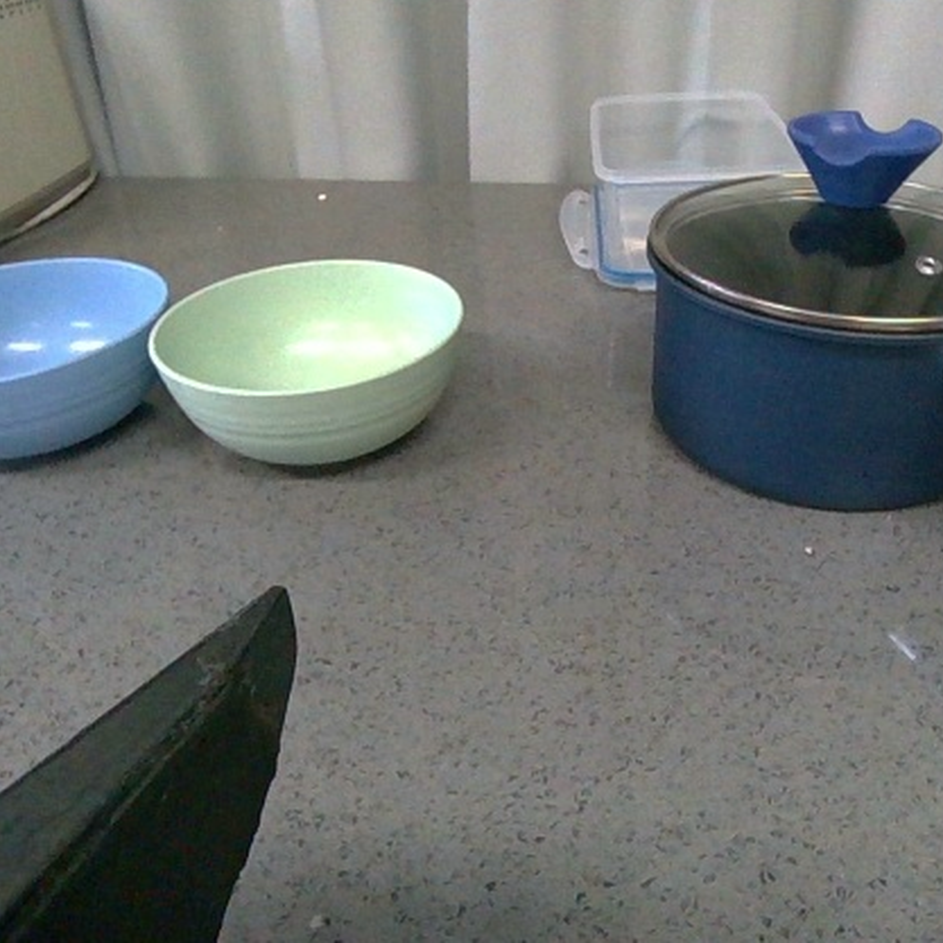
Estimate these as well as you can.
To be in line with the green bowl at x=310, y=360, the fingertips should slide 14.1 cm to the left.
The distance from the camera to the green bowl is 44.8 cm.
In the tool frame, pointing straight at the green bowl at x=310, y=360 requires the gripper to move down.
